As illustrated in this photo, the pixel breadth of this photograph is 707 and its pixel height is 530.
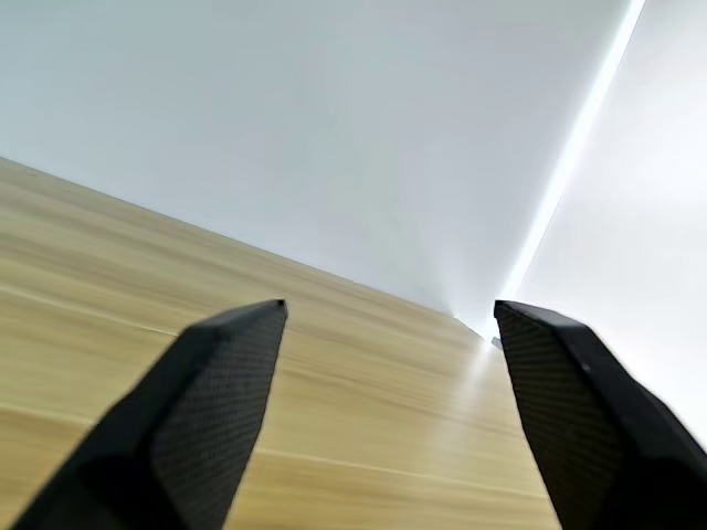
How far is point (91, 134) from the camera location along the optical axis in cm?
49.5

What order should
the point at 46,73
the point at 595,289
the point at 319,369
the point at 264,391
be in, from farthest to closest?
the point at 595,289
the point at 46,73
the point at 319,369
the point at 264,391

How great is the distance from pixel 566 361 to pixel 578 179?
2.595 ft

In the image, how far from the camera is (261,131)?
21.72 inches

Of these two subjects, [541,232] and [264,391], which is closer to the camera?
[264,391]

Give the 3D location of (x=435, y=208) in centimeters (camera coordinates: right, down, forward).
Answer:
(15.6, -15.5, 67.8)

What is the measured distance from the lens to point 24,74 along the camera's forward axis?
45.2 cm

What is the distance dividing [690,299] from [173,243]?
775 mm

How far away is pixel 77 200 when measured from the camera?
0.47 m

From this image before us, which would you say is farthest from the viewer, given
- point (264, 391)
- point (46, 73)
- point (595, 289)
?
point (595, 289)

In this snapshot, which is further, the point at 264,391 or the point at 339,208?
the point at 339,208

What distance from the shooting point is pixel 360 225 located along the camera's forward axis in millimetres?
648

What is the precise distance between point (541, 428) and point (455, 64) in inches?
27.32

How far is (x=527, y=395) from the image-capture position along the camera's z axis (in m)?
0.08

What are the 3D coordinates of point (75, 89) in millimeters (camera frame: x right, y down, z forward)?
(-405, -278, 474)

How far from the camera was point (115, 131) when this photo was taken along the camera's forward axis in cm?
50.2

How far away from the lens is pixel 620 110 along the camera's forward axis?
0.65 meters

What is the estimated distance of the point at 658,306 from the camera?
54.4 cm

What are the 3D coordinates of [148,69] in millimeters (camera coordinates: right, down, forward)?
(-307, -315, 489)

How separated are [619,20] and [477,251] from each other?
0.53 meters

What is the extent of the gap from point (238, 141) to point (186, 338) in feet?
1.85

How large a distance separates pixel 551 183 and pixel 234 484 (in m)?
0.83

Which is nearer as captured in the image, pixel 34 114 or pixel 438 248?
pixel 34 114
